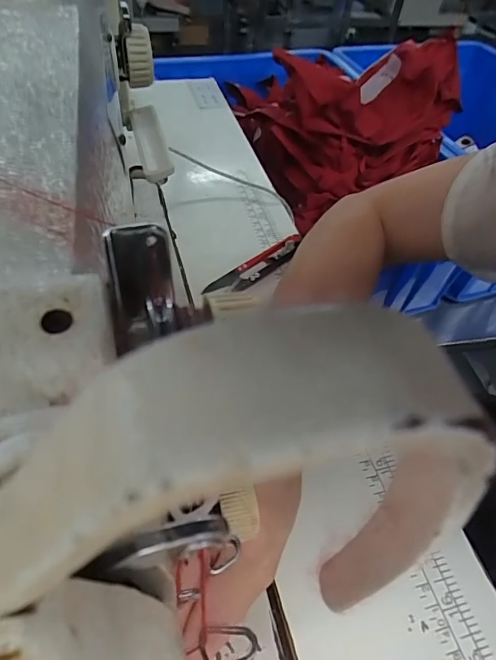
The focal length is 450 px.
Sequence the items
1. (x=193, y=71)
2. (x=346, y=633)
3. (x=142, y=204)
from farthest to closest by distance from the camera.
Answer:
(x=193, y=71)
(x=142, y=204)
(x=346, y=633)

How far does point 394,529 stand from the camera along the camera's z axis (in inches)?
10.17

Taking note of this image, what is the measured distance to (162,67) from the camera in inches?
30.37

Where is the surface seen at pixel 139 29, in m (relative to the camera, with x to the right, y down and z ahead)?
(-0.075, -0.208, 0.304)

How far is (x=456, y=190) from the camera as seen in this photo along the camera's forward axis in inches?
11.58

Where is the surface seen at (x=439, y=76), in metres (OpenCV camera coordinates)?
(0.238, -0.316, 0.558)

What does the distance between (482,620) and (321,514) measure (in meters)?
0.09

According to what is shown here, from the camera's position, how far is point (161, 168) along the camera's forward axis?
0.34m

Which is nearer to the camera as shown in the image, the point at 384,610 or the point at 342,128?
the point at 384,610

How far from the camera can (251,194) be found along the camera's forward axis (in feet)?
1.46

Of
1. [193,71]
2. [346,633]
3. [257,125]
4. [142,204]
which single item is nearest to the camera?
[346,633]

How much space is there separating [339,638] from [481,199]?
0.853 feet

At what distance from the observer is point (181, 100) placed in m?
0.55

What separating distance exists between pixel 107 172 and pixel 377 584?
1.148ft

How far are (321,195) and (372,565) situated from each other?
1.316 ft

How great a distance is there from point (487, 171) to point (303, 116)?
0.32 meters

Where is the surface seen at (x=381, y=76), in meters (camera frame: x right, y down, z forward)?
(0.184, -0.352, 0.618)

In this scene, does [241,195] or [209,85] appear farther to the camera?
[209,85]

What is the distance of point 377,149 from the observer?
22.90 inches

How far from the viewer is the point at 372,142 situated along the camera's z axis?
0.56m

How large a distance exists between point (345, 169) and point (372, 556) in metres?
0.42

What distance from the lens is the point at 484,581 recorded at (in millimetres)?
247
